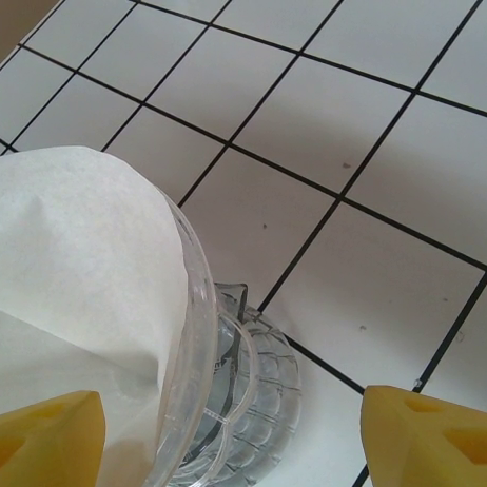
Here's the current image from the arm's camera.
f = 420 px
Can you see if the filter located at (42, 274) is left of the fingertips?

Yes

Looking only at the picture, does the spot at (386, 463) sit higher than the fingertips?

No

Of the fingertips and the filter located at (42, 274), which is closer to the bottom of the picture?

The fingertips

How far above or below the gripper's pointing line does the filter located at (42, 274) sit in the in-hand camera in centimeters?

1.2 up

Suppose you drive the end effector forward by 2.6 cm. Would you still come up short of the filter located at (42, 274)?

Yes

